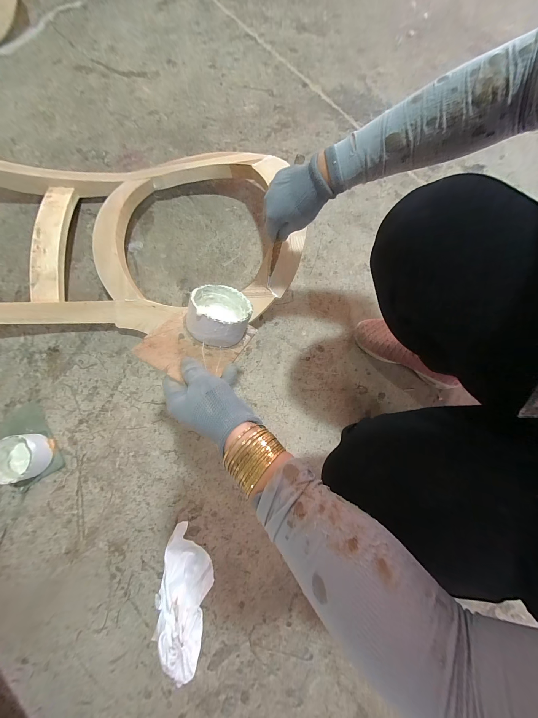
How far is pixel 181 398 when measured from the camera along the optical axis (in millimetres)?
266

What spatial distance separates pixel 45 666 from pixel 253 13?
173.5cm

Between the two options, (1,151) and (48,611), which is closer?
(48,611)

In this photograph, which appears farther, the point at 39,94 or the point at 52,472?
the point at 39,94

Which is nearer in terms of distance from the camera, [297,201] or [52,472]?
[297,201]

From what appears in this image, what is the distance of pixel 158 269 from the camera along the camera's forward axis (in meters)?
0.594

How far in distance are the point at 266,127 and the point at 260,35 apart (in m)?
0.377

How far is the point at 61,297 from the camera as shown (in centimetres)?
53.7

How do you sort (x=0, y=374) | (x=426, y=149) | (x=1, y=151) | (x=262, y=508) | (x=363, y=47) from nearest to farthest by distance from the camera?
(x=262, y=508) < (x=426, y=149) < (x=0, y=374) < (x=1, y=151) < (x=363, y=47)

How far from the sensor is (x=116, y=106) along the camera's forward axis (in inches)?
27.81

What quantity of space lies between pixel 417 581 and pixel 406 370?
46.3 centimetres

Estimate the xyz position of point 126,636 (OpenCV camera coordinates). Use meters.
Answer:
(-0.256, 0.501, 0.448)

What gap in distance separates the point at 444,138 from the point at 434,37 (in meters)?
1.060

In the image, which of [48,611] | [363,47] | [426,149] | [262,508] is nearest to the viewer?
[262,508]

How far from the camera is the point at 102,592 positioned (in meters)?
0.463

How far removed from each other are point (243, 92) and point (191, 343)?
0.844 meters

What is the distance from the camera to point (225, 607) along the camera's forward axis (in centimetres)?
45.7

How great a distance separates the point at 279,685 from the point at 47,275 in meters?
0.907

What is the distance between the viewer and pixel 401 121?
271 mm

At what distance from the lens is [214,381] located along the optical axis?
0.260 m

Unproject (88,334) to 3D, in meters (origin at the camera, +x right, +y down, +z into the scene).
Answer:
(-0.408, -0.056, 0.562)

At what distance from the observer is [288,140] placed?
26.89 inches

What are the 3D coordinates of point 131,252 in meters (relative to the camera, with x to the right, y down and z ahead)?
(-0.337, -0.261, 0.608)
